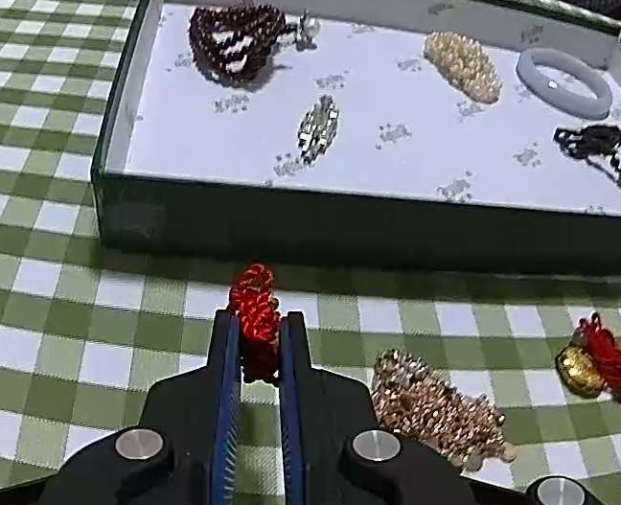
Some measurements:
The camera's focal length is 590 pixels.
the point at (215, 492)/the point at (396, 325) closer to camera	The point at (215, 492).
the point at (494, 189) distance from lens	26.1 centimeters.
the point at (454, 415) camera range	17.3 centimeters.
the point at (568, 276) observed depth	23.2 centimeters.
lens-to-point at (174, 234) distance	19.0 centimeters.
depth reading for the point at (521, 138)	29.6 centimeters.
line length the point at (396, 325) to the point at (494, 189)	9.8 centimeters.
